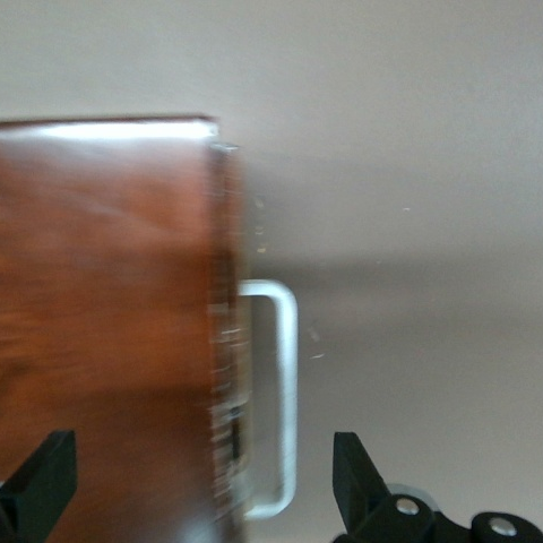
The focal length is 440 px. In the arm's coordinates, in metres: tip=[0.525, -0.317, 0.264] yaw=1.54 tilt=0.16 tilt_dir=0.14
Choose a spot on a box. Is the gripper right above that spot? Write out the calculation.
Box: pixel (37, 318)
Going straight down, the gripper lands at: (209, 370)
Error right in the picture ≈ -0.083 m
Error up in the picture ≈ 0.029 m
Picture right, in the arm's axes = (cos(yaw), sin(yaw)) = (cos(1.54), sin(1.54)) = (0.031, 1.000)
Picture up, in the arm's axes = (-sin(yaw), cos(yaw)) = (-1.000, 0.031)
Move = error right × picture right + error up × picture up = -0.083 × (0.031, 1.000) + 0.029 × (-1.000, 0.031) = (-0.032, -0.082) m
New position = tip + move = (0.525, -0.317) + (-0.032, -0.082) = (0.493, -0.399) m
Length of the move = √((-0.032)² + (-0.082)²) = 0.088 m
Lined up (within 0.02 m)? 0.088 ≥ 0.02, so no
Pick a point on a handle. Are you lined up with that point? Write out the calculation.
Handle: pixel (286, 396)
Going straight down, the gripper lands at: (209, 370)
Error right in the picture ≈ 0.071 m
Error up in the picture ≈ -0.131 m
Picture right, in the arm's axes = (cos(yaw), sin(yaw)) = (cos(1.54), sin(1.54)) = (0.031, 1.000)
Picture up, in the arm's axes = (-sin(yaw), cos(yaw)) = (-1.000, 0.031)
Move = error right × picture right + error up × picture up = 0.071 × (0.031, 1.000) + (-0.131) × (-1.000, 0.031) = (0.133, 0.067) m
New position = tip + move = (0.525, -0.317) + (0.133, 0.067) = (0.658, -0.250) m
Length of the move = √(0.133² + 0.067²) = 0.149 m
Lined up (within 0.02 m)? 0.149 ≥ 0.02, so no
